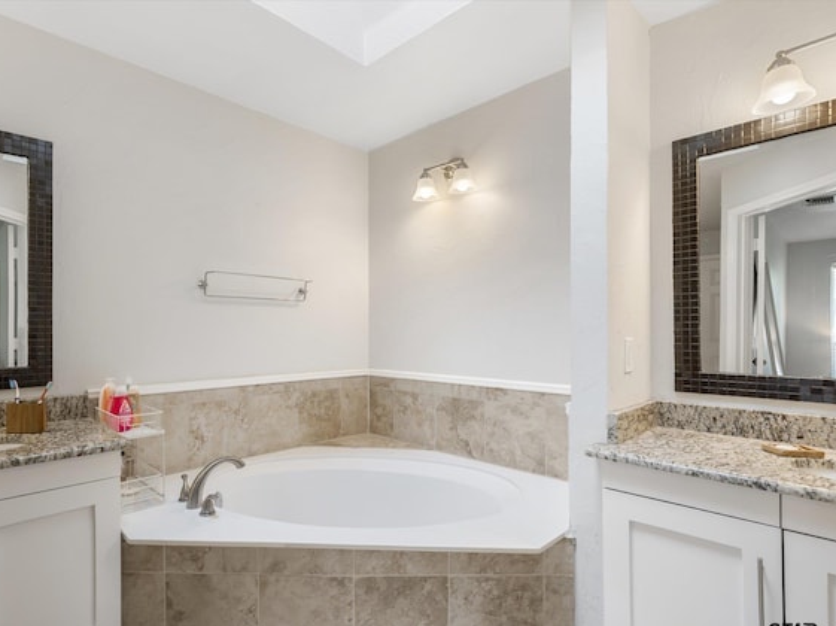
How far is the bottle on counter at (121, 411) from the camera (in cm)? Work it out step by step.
Edges: (118, 390), (123, 432)
True size: about 17.2 cm
Size in pixels = sqrt((123 - 118)^2 + (432 - 390)^2) = 42 px
Focal length: about 550 px
Depth = focal length * true size / size in pixels = 550 * 17.2 / 42 = 225.2 cm
